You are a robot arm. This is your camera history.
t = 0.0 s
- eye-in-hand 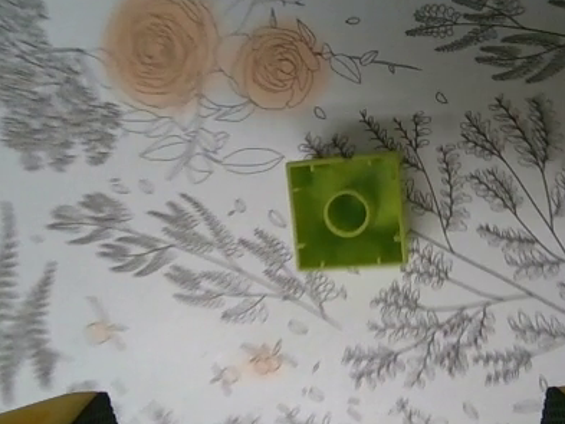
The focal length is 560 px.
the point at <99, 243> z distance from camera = 20.4 centimeters
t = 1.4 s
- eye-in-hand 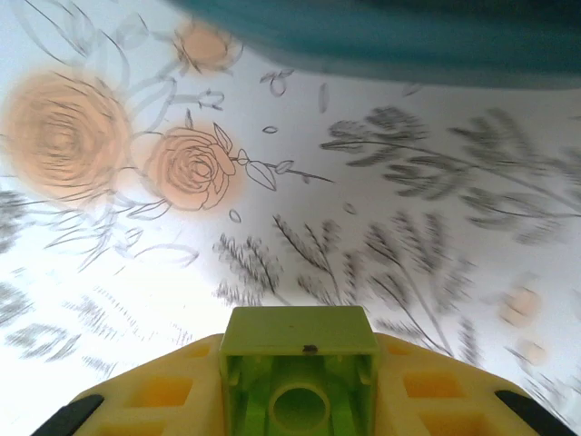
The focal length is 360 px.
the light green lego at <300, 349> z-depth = 7.1 centimeters
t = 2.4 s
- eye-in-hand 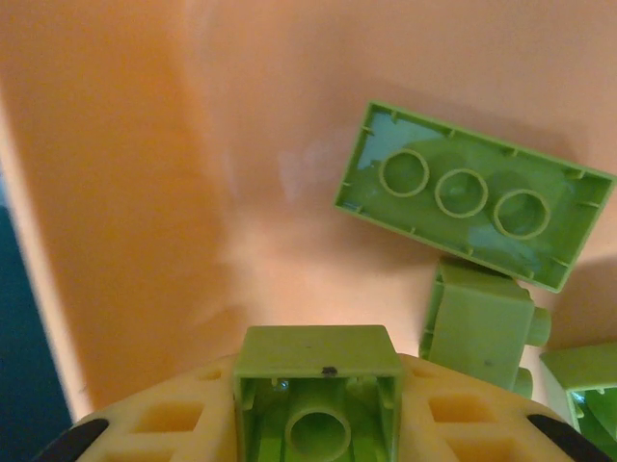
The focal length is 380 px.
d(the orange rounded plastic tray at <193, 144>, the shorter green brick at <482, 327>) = 10.0 centimeters
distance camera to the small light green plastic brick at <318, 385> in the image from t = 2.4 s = 7.6 centimeters
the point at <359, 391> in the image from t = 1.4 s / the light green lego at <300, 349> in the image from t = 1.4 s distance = 2.0 centimeters
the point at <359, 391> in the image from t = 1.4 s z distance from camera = 7.9 centimeters
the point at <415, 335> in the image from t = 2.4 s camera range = 12.0 centimeters
